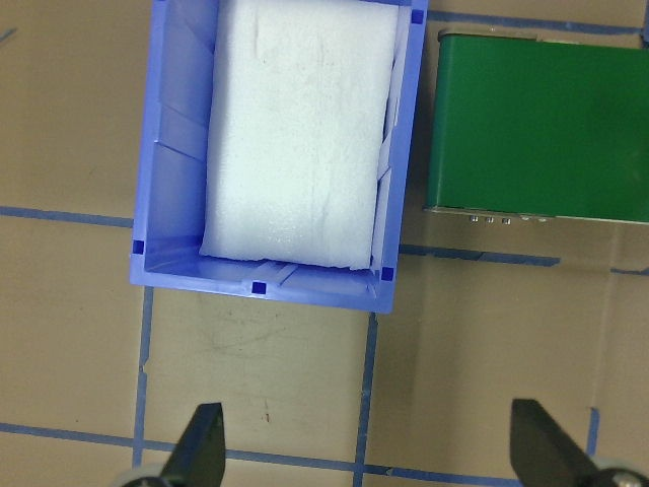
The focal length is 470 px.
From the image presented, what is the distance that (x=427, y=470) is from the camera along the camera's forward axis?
499mm

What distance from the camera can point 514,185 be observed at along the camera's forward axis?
0.408 metres

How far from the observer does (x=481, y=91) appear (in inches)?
15.95

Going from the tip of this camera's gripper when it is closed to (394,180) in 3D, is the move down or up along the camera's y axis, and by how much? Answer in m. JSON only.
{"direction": "up", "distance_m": 0.105}

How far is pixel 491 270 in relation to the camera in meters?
0.483

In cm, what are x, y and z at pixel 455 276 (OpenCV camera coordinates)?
(13.1, 3.5, 48.5)

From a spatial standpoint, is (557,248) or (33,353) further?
(33,353)

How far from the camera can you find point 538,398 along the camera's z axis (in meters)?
0.489

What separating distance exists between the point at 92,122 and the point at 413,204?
1.131ft

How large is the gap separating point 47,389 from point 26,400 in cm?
2.7

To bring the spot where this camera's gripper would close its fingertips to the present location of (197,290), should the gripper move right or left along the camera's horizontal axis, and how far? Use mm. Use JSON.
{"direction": "left", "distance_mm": 112}

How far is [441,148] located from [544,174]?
0.091m

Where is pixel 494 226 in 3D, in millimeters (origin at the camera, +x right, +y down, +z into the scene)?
(169, -16, 480)

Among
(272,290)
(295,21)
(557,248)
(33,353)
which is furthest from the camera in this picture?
(33,353)

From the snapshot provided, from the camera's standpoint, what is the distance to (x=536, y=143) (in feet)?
1.332

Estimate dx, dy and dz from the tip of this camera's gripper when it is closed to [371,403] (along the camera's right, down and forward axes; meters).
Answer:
(0.033, 0.112, 0.337)

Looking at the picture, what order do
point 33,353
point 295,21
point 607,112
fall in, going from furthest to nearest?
point 33,353
point 295,21
point 607,112

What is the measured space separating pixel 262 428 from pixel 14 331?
0.949 ft

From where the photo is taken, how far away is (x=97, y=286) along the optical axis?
1.644ft

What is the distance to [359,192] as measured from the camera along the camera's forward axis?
0.453m

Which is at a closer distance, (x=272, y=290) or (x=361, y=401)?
(x=272, y=290)

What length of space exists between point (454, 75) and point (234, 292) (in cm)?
26.1

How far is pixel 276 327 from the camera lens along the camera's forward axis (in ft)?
1.628

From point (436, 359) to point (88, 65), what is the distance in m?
0.475

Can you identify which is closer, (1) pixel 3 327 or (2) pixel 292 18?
(2) pixel 292 18

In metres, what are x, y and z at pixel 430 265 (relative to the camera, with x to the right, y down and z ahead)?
(0.105, 0.023, 0.485)

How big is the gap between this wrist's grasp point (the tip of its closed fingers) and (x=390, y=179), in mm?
217
